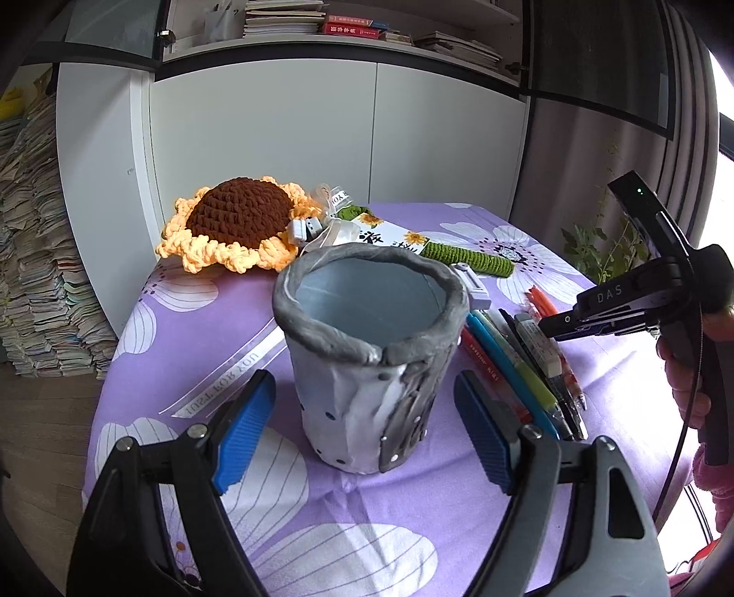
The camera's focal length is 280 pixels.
Where in the image can you see a purple flowered cloth? Write "can't see it" for anything that's not in the picture.
(207, 331)

